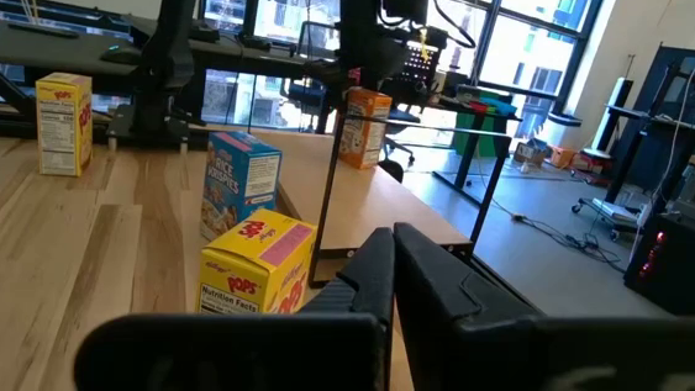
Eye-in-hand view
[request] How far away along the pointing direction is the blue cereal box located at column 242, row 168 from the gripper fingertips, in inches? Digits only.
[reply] 10.8
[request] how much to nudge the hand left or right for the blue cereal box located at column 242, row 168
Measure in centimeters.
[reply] 12.4 to the left
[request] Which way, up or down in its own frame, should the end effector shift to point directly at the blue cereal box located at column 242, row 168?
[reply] down
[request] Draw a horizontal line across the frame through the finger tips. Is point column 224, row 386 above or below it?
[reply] below
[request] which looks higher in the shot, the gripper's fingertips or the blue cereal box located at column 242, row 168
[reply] the blue cereal box located at column 242, row 168
